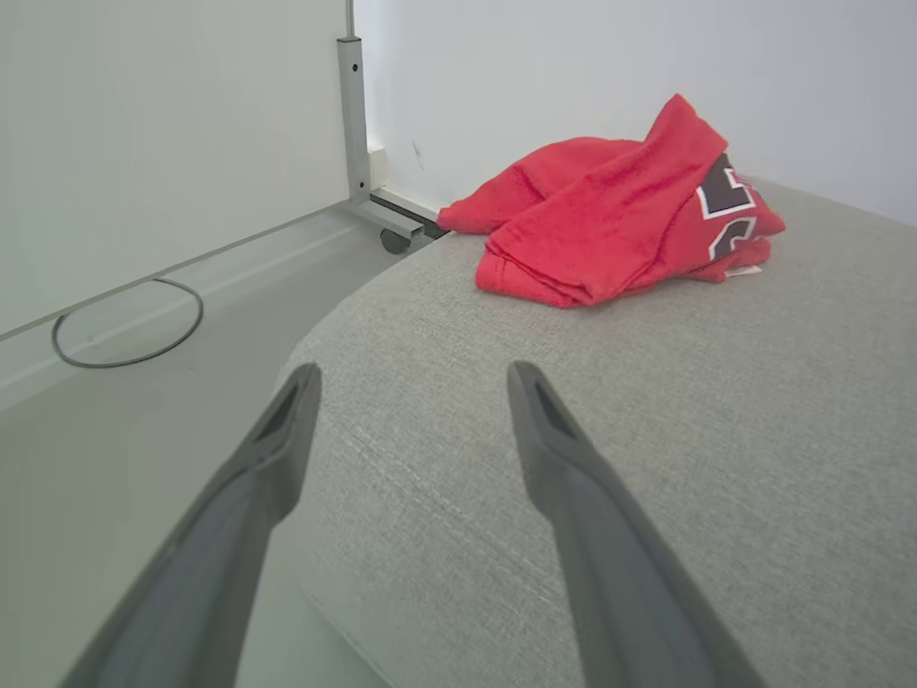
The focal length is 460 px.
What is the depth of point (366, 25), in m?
0.84
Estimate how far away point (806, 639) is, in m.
0.16
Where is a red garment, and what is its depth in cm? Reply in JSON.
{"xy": [611, 216], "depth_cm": 29.0}
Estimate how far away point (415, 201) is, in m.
0.96
